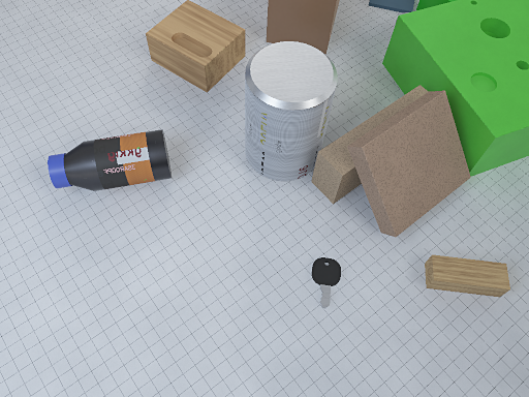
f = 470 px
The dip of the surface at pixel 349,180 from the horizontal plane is 90°.
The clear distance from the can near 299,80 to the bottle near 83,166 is 7.3 cm.
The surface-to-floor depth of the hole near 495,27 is 1.7 cm.
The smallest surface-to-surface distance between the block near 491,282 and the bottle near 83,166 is 23.7 cm.
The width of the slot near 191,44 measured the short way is 1.7 cm.
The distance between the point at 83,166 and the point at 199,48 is 18.1 cm.
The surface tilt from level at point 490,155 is 90°.
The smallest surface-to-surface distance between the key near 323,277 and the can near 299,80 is 8.1 cm.
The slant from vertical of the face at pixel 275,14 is 0°.
